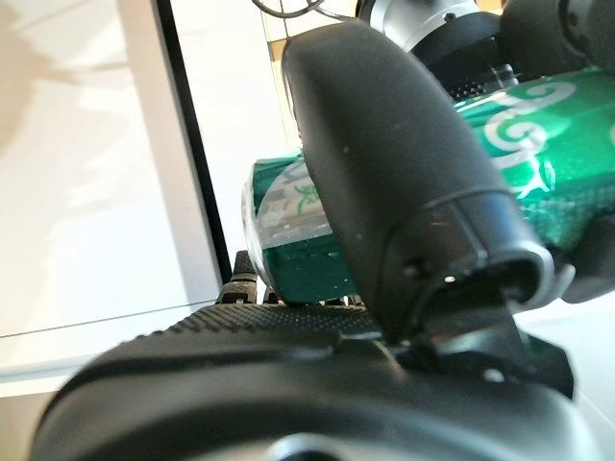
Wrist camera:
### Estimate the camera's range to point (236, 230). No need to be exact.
14 inches

